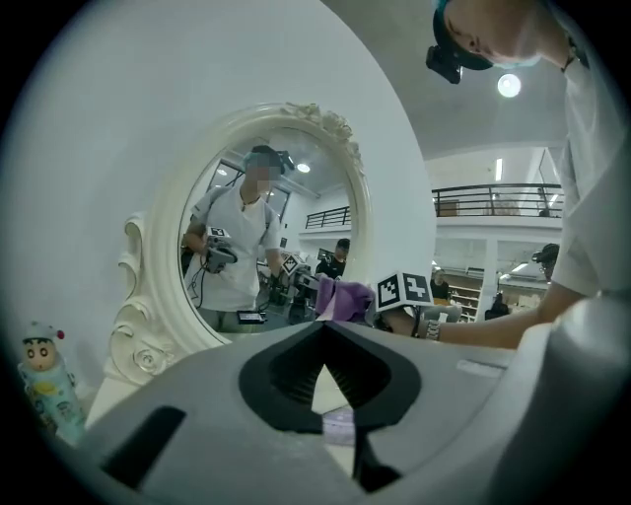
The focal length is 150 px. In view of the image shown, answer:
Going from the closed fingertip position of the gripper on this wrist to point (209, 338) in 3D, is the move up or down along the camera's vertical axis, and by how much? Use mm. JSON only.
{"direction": "down", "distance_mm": 121}

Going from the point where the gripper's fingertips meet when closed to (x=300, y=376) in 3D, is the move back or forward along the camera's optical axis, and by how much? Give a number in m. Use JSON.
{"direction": "back", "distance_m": 0.036}

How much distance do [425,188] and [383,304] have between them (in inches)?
54.62

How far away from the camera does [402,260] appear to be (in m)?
0.742

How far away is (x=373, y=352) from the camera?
63 millimetres

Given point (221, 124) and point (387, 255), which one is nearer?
point (221, 124)

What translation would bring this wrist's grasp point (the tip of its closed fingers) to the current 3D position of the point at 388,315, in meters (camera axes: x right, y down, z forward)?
(0.128, 0.072, 0.151)

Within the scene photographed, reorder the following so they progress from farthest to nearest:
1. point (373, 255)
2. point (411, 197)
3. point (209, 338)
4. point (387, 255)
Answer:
point (411, 197), point (387, 255), point (373, 255), point (209, 338)

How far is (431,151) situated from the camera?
3391 mm

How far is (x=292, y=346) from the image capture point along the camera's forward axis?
7.2 centimetres

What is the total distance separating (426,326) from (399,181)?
735 millimetres

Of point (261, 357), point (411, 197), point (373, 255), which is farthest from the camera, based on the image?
point (411, 197)

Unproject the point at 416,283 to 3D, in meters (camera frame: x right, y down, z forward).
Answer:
(0.176, 0.059, 0.238)

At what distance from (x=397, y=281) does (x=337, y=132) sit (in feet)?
1.336

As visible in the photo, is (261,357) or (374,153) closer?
(261,357)

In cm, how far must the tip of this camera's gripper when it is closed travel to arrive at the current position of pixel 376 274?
48.7

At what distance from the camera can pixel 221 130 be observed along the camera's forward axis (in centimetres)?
19.6

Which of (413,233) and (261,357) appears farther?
(413,233)

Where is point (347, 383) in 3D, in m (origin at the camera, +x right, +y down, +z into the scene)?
(0.019, 0.088, 0.079)

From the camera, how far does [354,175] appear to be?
43.0 centimetres

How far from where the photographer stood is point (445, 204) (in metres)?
3.079

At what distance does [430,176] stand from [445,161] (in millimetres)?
680

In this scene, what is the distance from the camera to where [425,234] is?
1.112 meters

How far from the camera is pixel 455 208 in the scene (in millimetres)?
2917

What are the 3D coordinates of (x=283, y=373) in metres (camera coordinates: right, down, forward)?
(-0.018, 0.063, 0.062)

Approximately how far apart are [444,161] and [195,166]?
5772 millimetres

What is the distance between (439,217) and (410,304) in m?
4.063
